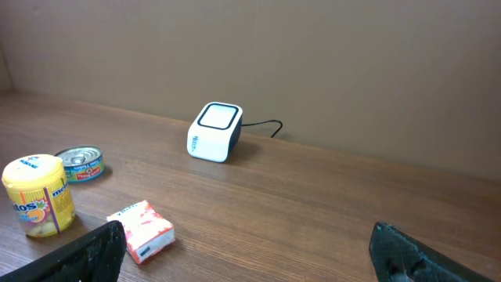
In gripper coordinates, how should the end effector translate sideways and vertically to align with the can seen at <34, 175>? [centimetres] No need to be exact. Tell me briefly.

Move 25 centimetres left and 9 centimetres down.

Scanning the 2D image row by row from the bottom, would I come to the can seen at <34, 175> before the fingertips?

No.

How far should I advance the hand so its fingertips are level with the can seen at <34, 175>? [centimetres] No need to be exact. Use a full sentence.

The forward distance from the fingertips along the tool axis to the can seen at <34, 175> is 17 centimetres.

